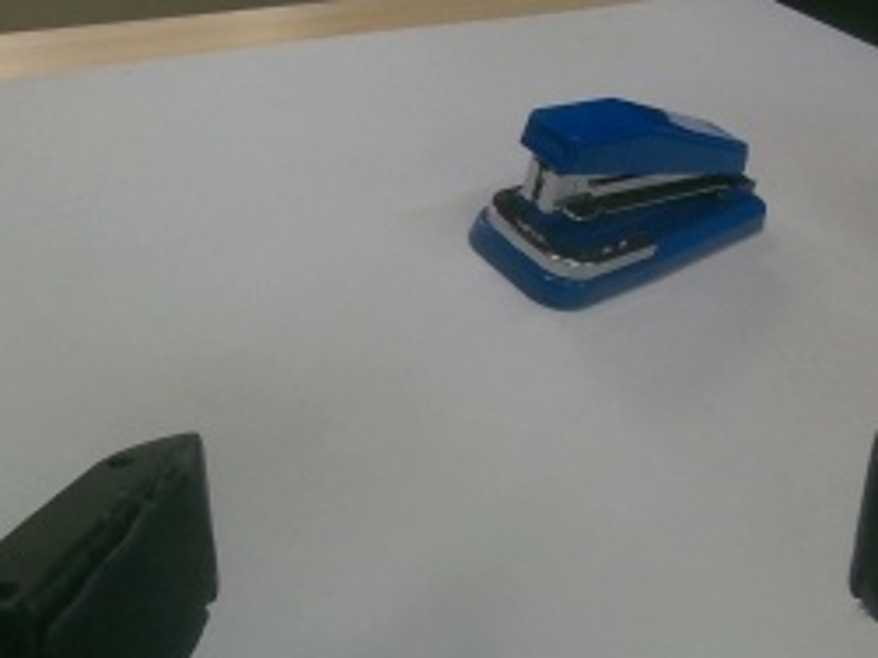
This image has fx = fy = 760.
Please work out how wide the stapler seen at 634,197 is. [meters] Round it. 0.07 meters or so.
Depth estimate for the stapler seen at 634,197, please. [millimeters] Somewhere near 280 millimeters.
